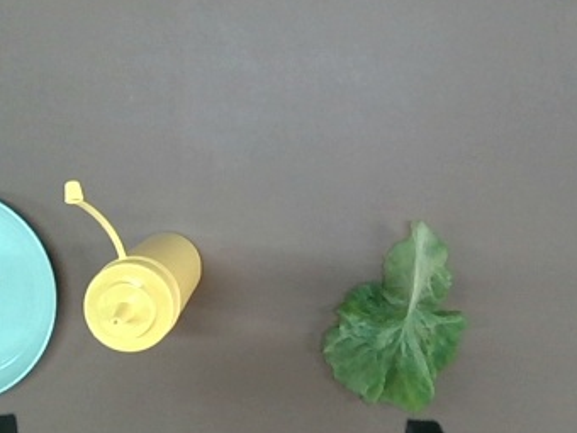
[request] Would moving the yellow squeeze bottle at (134, 299) rightward in the camera view bring it horizontally closer to the lettuce leaf? Answer in JSON.
[reply] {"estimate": "yes"}
[request] If the arm slides the lettuce leaf to the right in the image, does that move it toward or away from the yellow squeeze bottle at (134, 299)? Answer in JSON.
[reply] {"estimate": "away from"}
